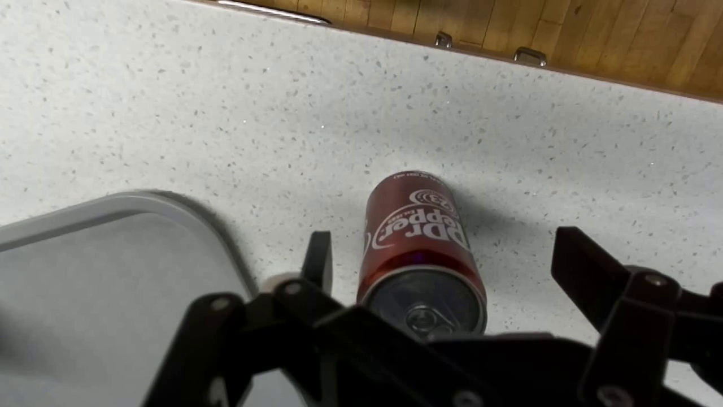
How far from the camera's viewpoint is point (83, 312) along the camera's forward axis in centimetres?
31.5

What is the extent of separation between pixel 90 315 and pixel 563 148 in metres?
0.36

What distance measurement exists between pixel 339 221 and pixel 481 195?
0.306 feet

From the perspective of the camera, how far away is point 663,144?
24.2 cm

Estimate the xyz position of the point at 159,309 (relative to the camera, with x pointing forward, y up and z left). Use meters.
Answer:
(0.310, -0.083, 0.155)

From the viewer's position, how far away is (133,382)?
34.3 centimetres

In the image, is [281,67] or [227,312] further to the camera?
[281,67]

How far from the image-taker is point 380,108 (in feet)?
0.79

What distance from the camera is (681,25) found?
939mm

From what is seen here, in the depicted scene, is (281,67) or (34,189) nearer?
(281,67)

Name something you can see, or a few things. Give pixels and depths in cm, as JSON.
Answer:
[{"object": "red can", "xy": [417, 237], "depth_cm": 18.1}]

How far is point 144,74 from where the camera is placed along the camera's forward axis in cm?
24.1

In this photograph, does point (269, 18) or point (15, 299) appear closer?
point (269, 18)

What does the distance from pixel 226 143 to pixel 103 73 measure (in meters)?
0.08

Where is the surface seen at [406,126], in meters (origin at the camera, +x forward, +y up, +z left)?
(0.246, 0.043, -0.024)

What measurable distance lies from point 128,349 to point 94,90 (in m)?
0.20

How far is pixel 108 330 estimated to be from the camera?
1.056 feet

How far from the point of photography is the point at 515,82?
232 mm
